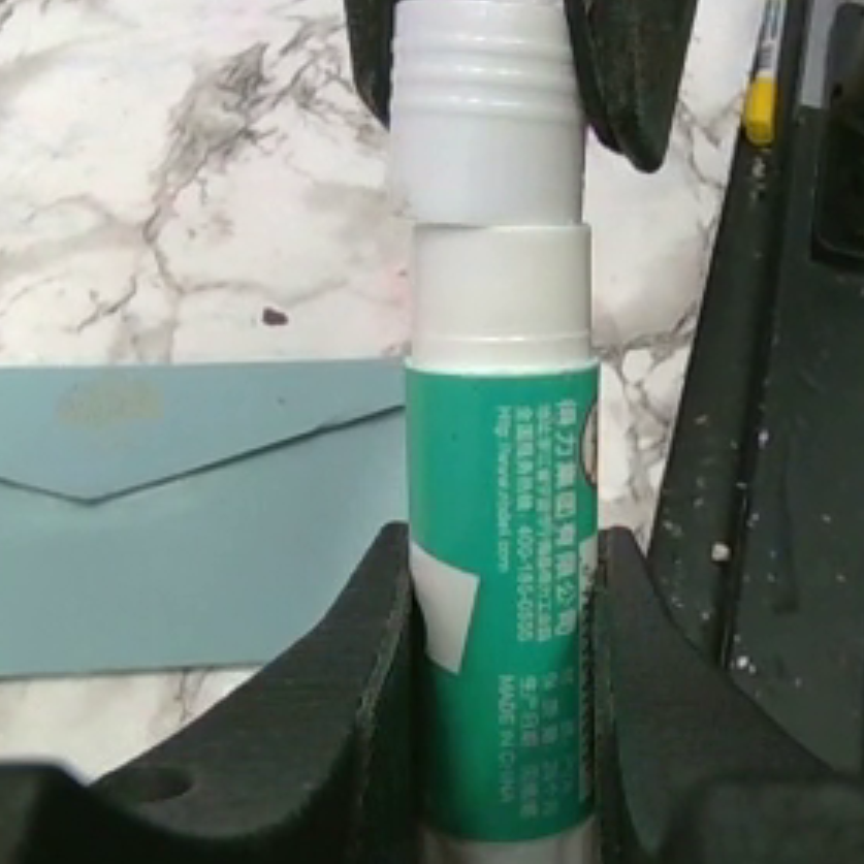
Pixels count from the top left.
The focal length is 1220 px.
[request] Tell me the width of the small white cap near column 487, row 131 in the real world. Round it.
[reply] approx. 2 cm
